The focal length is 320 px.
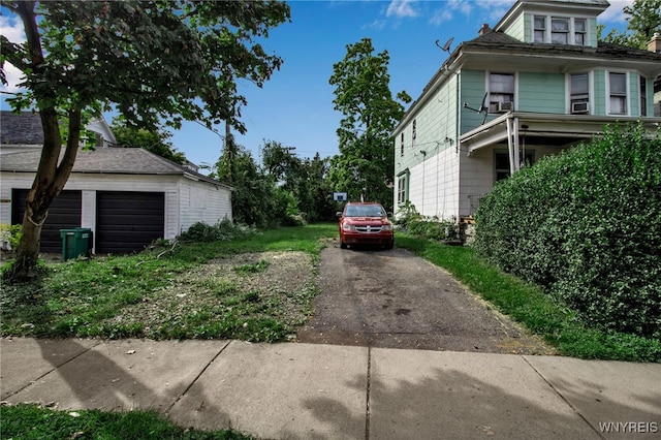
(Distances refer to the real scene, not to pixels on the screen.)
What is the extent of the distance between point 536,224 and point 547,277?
878mm

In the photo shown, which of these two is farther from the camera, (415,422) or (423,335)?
(423,335)

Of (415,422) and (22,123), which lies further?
(22,123)

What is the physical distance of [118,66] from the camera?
4.25m

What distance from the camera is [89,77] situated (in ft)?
13.1

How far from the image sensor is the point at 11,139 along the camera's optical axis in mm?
19953

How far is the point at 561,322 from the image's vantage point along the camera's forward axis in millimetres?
4113

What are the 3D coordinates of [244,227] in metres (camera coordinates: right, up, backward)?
(-4.54, -0.41, -16.95)

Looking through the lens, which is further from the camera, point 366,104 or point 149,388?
point 366,104

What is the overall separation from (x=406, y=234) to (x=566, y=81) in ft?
27.2

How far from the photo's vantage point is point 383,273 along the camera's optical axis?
7332mm

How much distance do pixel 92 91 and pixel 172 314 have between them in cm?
307

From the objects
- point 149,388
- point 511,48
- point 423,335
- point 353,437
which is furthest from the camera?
point 511,48

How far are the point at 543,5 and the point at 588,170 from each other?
37.8ft

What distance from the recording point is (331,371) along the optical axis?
3.06 metres

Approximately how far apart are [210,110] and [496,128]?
26.7 feet

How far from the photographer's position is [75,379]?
2900 millimetres

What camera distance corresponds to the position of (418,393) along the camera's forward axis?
106 inches

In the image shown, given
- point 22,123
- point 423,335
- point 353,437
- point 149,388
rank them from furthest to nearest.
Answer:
point 22,123
point 423,335
point 149,388
point 353,437

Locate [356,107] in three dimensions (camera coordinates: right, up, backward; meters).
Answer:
(2.10, 8.95, -25.73)

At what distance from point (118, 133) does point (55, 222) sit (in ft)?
69.4

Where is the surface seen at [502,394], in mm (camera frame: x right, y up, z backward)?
(1431, -1448, -2682)

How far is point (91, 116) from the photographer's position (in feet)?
22.9
